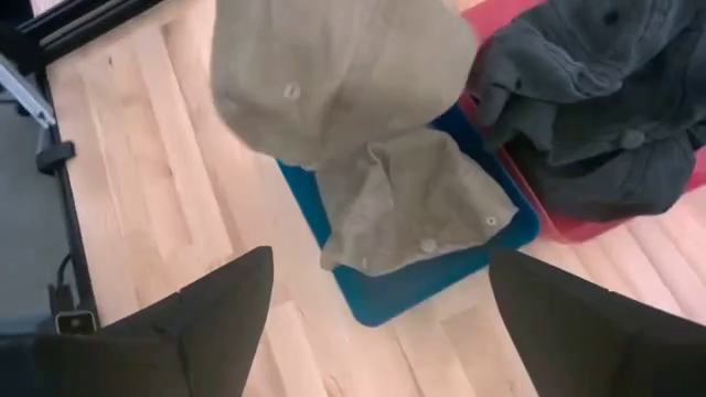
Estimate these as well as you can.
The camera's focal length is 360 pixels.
nearer the camera, the held hat located at (330,76) or the surface at (287,147) = The held hat located at (330,76)
foreground pick, the surface at (167,226) vs the surface at (574,306) = The surface at (574,306)
depth at the surface at (614,28) = 273 millimetres
viewer distance to the surface at (91,289) = 455 millimetres
